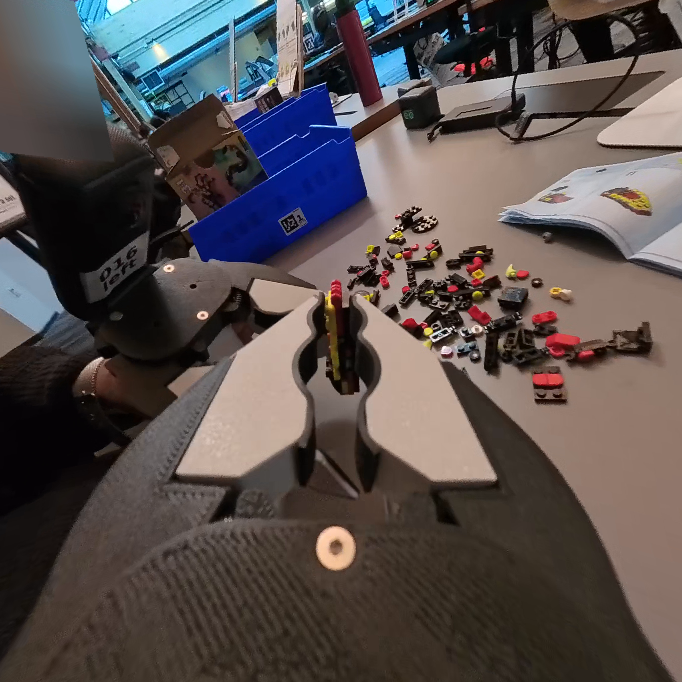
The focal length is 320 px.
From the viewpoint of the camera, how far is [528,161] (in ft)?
1.283

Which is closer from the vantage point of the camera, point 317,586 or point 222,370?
point 317,586

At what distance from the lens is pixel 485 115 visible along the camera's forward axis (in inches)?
19.59

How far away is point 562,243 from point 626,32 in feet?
9.131

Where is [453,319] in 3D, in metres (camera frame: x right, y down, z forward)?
(0.091, -0.018, 0.265)

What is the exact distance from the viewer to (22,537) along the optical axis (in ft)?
0.670

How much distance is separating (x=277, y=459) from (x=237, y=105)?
1.760m

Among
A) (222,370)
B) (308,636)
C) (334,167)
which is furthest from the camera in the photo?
(334,167)

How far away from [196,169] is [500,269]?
0.473 metres

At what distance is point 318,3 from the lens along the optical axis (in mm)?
4401

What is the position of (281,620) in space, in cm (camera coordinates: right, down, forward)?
(-0.8, 3.7, 4.5)

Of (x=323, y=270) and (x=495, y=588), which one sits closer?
(x=495, y=588)

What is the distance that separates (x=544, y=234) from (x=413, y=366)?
0.271 metres

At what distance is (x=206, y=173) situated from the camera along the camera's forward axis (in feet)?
1.646

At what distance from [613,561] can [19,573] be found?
30.4 centimetres

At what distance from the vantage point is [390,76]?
4.340m

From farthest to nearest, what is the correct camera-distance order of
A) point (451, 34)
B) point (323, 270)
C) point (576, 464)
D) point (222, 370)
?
point (451, 34) > point (323, 270) > point (576, 464) > point (222, 370)

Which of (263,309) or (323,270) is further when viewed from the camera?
(323,270)

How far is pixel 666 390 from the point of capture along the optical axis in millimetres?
177

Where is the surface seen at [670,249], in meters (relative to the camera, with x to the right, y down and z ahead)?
(0.230, -0.064, 0.225)

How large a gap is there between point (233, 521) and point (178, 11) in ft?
24.121

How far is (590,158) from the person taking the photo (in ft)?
1.124

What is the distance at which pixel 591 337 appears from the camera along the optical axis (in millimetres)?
213
